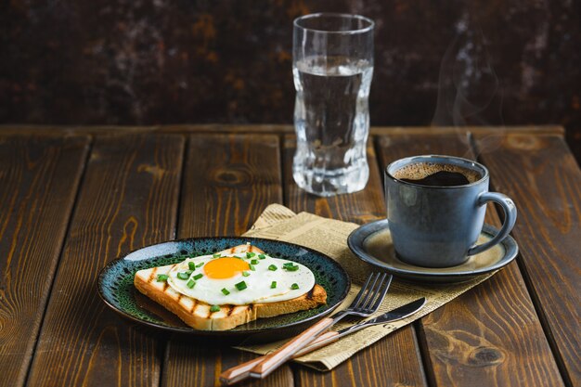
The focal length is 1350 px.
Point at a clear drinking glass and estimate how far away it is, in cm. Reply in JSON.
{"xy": [331, 102], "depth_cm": 136.0}
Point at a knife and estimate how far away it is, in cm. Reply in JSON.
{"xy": [328, 340], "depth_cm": 99.3}
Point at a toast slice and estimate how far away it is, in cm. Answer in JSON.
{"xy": [226, 312], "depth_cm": 99.4}
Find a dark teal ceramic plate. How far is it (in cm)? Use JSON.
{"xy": [202, 246], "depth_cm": 112.7}
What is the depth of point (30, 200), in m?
1.300
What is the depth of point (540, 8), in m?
1.712
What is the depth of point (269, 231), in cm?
121.7
